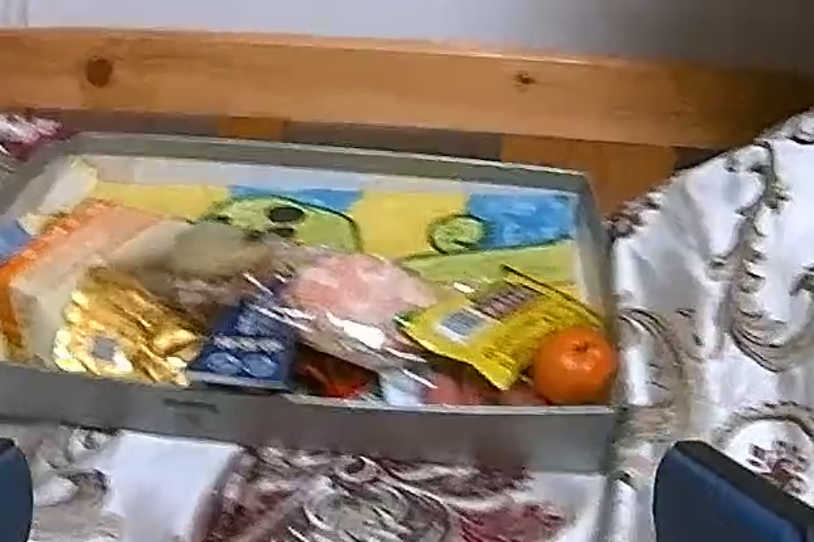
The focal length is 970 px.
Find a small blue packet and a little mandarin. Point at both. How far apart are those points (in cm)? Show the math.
Small blue packet: at (248, 347), depth ≈ 41.3 cm
Little mandarin: at (574, 362), depth ≈ 39.8 cm
Offset in the image plane ≈ 13.8 cm
Depth offset = 41.3 − 39.8 = 1.5 cm
Distance = √(offset in the image plane² + depth offset²) = √(13.8² + 1.5²) = 13.9 cm
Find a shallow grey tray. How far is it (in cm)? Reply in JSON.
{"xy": [229, 412], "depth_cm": 40.3}
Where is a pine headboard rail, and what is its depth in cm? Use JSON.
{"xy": [334, 71], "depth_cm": 62.3}
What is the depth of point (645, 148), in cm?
61.4
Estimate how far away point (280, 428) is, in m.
0.404
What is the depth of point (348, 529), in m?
0.365
